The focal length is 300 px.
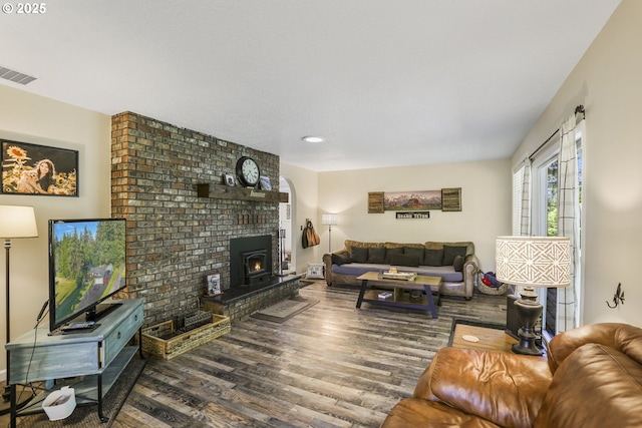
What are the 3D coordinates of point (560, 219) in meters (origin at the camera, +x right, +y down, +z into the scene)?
(1.76, 0.04, 2.20)

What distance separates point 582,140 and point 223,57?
2435mm

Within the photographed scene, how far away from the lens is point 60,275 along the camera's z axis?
2059mm

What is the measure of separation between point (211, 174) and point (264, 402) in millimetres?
2822

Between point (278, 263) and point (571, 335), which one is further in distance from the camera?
point (278, 263)

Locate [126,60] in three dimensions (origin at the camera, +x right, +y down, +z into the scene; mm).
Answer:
(-1318, -1042, 2033)

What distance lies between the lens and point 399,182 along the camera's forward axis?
21.3 ft

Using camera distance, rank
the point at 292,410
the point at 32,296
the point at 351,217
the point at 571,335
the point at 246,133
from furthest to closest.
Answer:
the point at 351,217 → the point at 246,133 → the point at 32,296 → the point at 292,410 → the point at 571,335

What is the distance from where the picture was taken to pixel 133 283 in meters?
3.08

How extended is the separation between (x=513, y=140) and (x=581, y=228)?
104 inches

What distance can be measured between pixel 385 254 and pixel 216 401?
178 inches

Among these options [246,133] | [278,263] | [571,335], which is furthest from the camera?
[278,263]

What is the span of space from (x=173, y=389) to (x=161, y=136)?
255 centimetres

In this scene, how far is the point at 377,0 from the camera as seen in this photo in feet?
4.77

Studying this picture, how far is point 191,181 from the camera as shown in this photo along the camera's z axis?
3727 mm

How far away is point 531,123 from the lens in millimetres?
3422

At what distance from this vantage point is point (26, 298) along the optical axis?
2570 millimetres

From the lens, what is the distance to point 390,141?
168 inches

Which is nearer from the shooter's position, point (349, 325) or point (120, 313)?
point (120, 313)

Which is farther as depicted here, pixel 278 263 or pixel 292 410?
pixel 278 263

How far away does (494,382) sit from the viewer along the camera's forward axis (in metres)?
1.42

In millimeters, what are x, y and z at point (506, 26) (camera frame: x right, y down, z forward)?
(1036, -1050, 1676)

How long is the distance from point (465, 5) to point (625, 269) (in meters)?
1.52
